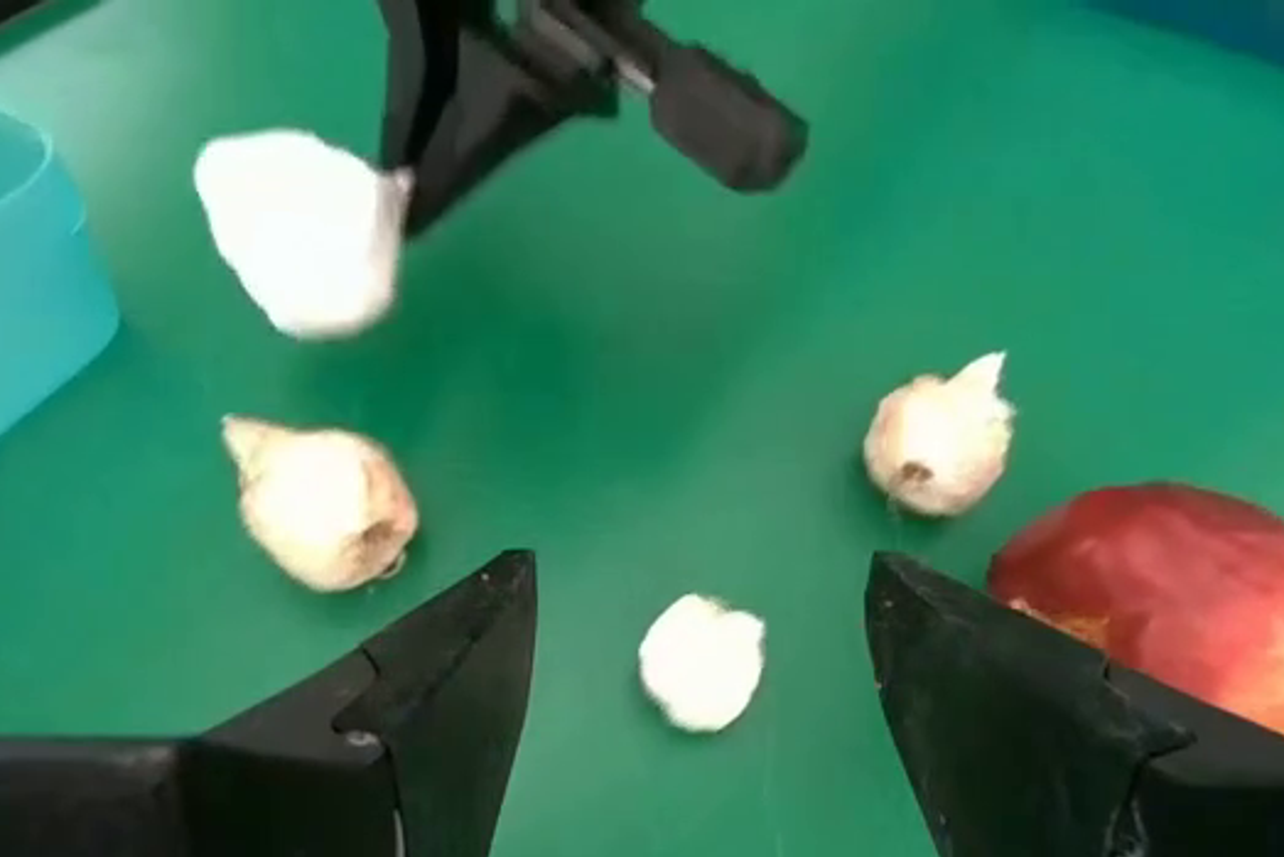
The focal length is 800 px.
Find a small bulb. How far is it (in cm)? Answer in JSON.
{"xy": [700, 664], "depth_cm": 19.9}
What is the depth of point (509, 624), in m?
0.092
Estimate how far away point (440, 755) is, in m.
0.075
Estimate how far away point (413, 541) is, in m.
0.232
